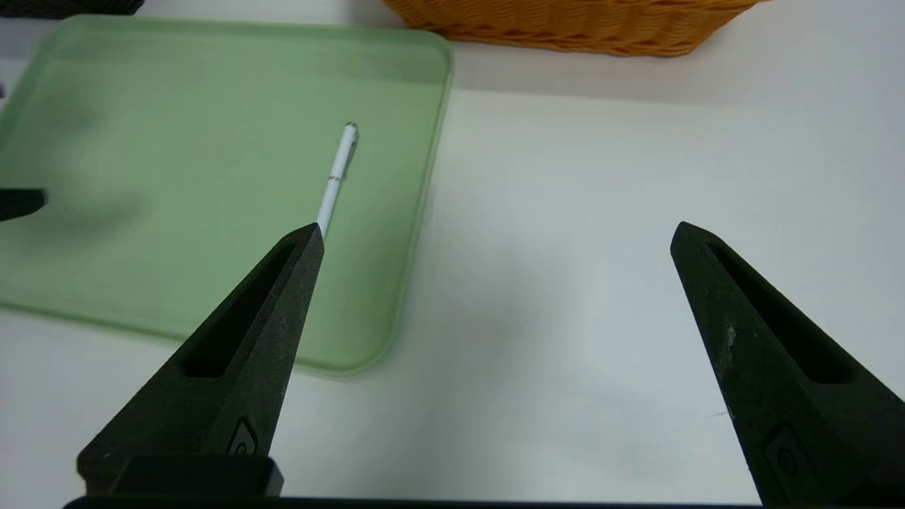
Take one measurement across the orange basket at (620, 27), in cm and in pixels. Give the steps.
Physical span ≈ 21.9 cm
Opposite edges: (413, 27), (719, 27)
Span in the image = 719 - 413 = 306 px
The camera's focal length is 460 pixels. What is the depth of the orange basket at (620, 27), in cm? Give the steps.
Distance from the camera = focal length · physical span / span in the image = 460 · 21.9 / 306 = 32.9 cm
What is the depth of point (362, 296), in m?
0.309
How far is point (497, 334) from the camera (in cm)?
29.1
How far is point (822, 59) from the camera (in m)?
0.327
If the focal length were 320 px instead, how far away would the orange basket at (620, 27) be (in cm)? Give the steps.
Distance from the camera = focal length · physical span / span in the image = 320 · 21.9 / 306 = 22.9 cm
